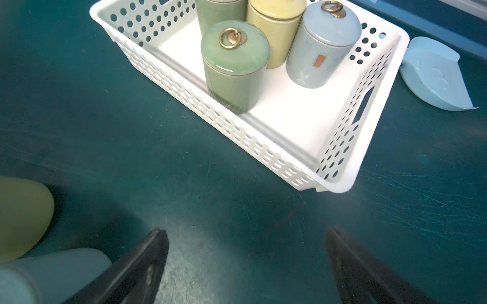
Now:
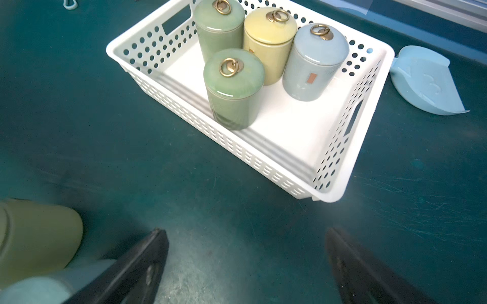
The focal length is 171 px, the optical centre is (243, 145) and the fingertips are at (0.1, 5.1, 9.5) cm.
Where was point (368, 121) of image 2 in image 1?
[381, 108]
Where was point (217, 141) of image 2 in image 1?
[214, 124]
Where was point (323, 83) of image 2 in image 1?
[330, 69]
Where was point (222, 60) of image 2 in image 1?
[223, 30]
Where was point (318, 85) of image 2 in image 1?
[326, 69]
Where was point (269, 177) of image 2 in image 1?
[268, 166]
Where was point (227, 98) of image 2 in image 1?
[226, 73]
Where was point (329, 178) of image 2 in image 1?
[336, 168]
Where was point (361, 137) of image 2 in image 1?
[373, 124]
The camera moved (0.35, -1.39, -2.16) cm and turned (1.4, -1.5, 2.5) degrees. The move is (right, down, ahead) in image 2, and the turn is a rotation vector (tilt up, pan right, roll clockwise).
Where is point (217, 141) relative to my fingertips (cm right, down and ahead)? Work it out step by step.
In image 1: (214, 124)
Lens distortion: small, but non-square pixels can throw off triangulation
Depth by eye ≈ 26.7 cm
Right of the camera = (x - centre x) * depth / focal length = (217 - 243) * 26.7 / 171 = -4.1 cm
Down from the camera = (y - centre y) * depth / focal length = (141 - 145) * 26.7 / 171 = -0.6 cm
Offset = (right, down, depth) - fingertips = (-4.1, -0.6, 26.7) - (0.1, 5.1, 9.5) = (-4.2, -5.7, 17.2) cm
Between the fingers? no
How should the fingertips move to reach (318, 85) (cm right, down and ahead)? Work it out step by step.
In image 1: (326, 69)
Lens distortion: small, but non-square pixels can throw off triangulation
Depth by eye ≈ 27.6 cm
Right of the camera ≈ 12.2 cm
Down from the camera ≈ -9.1 cm
Offset = (right, down, depth) - fingertips = (12.2, -9.1, 27.6) - (0.1, 5.1, 9.5) = (12.1, -14.2, 18.1) cm
Between the fingers? no
